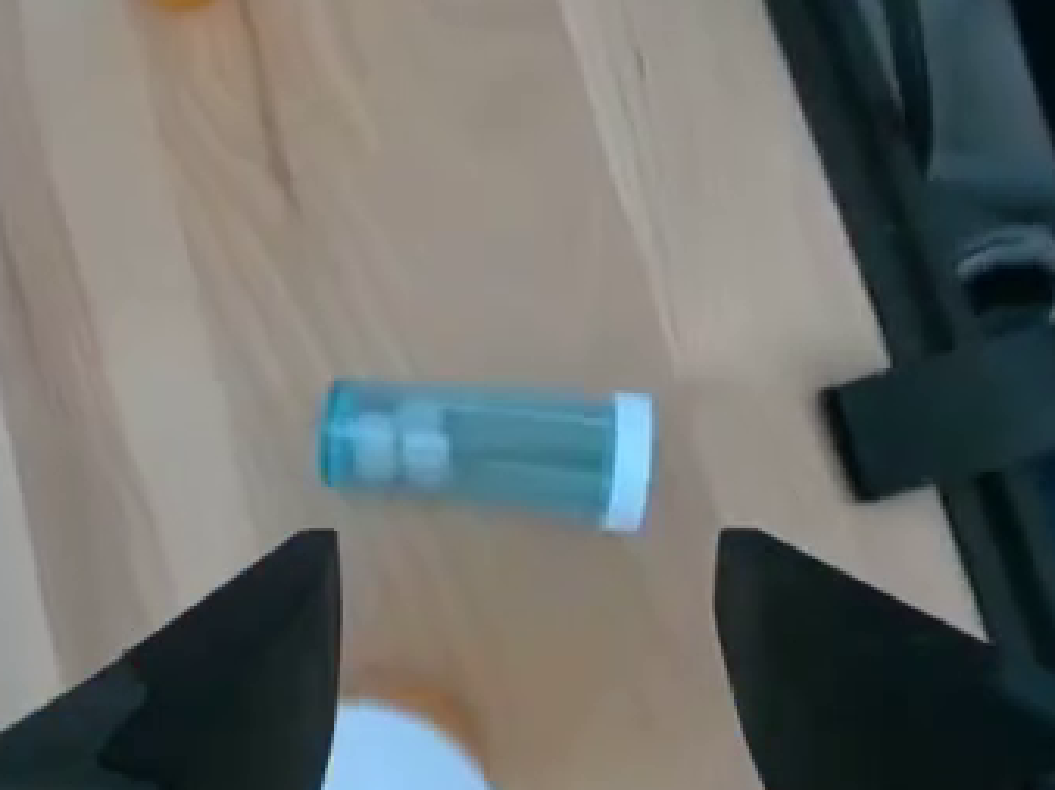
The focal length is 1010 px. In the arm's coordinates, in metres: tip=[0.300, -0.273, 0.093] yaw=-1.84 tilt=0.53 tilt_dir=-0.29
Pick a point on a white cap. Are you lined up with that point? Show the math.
White cap: pixel (632, 473)
Spot straight below the gripper: (489, 585)
Offset right in the image ≈ 0.025 m
Offset up in the image ≈ 0.019 m
Image right, in the arm's axes = (cos(yaw), sin(yaw)) = (cos(-1.84), sin(-1.84)) = (-0.266, -0.964)
Image up, in the arm's axes = (-sin(yaw), cos(yaw)) = (0.964, -0.266)
Move = offset right * image right + offset up * image up = 0.025 * (-0.266, -0.964) + 0.019 * (0.964, -0.266) = (0.012, -0.029) m
Target = tip + move = (0.300, -0.273) + (0.012, -0.029) = (0.312, -0.302) m
Length of the move = sqrt(0.012^2 + (-0.029)^2) = 0.031 m
Lined up (within 0.02 m)? 0.031 >= 0.02, so no
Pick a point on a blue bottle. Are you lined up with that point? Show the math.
Blue bottle: pixel (529, 451)
Spot straight below the gripper: (489, 585)
Offset right in the image ≈ 0.006 m
Offset up in the image ≈ 0.024 m
Image right, in the arm's axes = (cos(yaw), sin(yaw)) = (cos(-1.84), sin(-1.84)) = (-0.266, -0.964)
Image up, in the arm's axes = (-sin(yaw), cos(yaw)) = (0.964, -0.266)
Move = offset right * image right + offset up * image up = 0.006 * (-0.266, -0.964) + 0.024 * (0.964, -0.266) = (0.022, -0.012) m
Target = tip + move = (0.300, -0.273) + (0.022, -0.012) = (0.322, -0.285) m
Length of the move = sqrt(0.022^2 + (-0.012)^2) = 0.025 m
Lined up (within 0.02 m)? 0.025 >= 0.02, so no
